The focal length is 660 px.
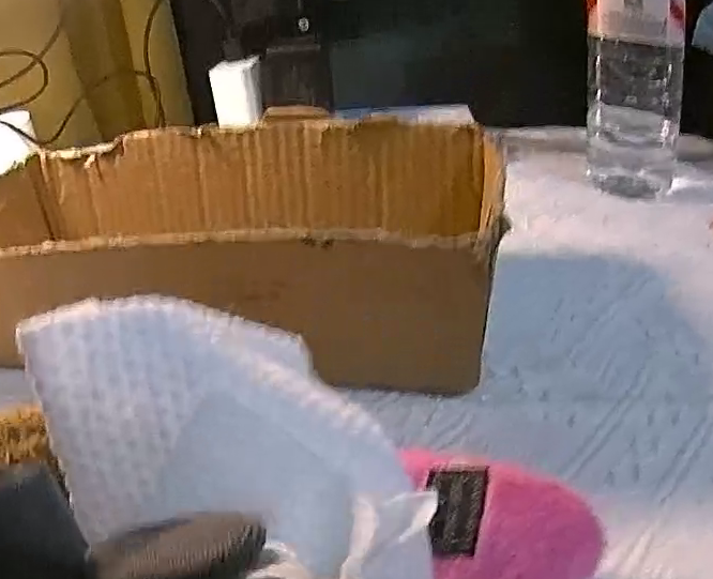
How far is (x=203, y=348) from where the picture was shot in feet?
0.44

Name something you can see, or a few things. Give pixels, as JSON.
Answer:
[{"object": "water bottle", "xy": [634, 24]}]

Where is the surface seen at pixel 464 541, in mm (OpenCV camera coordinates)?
(27, 60, 151)

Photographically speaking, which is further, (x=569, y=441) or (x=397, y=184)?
(x=397, y=184)

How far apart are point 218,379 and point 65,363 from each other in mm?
33

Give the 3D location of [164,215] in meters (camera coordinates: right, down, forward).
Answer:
(-0.105, -0.044, 0.358)

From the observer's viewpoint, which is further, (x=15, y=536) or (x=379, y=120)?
(x=379, y=120)

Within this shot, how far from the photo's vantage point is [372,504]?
0.13 meters

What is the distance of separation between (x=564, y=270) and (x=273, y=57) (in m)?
0.24

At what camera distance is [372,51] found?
88.0 cm

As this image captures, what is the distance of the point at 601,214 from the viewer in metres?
0.38

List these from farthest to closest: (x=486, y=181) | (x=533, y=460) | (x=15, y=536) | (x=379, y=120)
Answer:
1. (x=379, y=120)
2. (x=486, y=181)
3. (x=533, y=460)
4. (x=15, y=536)

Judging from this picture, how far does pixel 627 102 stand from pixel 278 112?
0.21 m

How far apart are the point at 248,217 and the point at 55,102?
0.39 meters

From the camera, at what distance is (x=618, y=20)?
13.64 inches

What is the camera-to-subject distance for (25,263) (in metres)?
0.23

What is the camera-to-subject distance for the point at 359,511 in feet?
0.42

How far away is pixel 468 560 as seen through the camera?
0.488 feet
